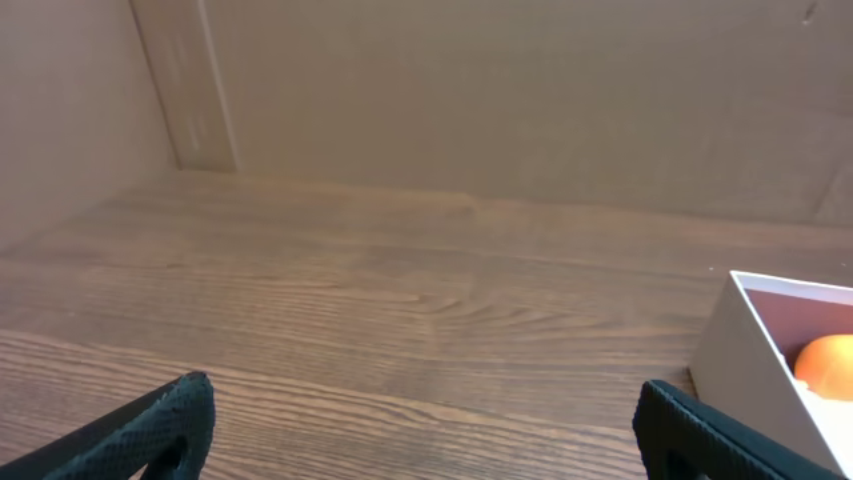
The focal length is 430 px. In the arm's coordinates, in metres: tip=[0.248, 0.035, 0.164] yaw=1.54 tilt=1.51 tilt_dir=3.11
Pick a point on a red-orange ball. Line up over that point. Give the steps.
Red-orange ball: at (824, 360)
Where the gripper would land: below the picture
Gap right in the picture ≈ 0.256 m
Gap up in the picture ≈ 0.136 m
Picture right, in the arm's axes = (cos(yaw), sin(yaw)) = (cos(1.54), sin(1.54)) = (0.031, 1.000)
Picture up, in the arm's axes = (-sin(yaw), cos(yaw)) = (-1.000, 0.031)
Move = gap right × picture right + gap up × picture up = 0.256 × (0.031, 1.000) + 0.136 × (-1.000, 0.031) = (-0.128, 0.260) m
Target = tip + move = (0.248, 0.035) + (-0.128, 0.260) = (0.120, 0.295) m
Length of the move = √((-0.128)² + 0.260²) = 0.290 m
Already lined up (within 0.02 m)? 0.290 ≥ 0.02, so no
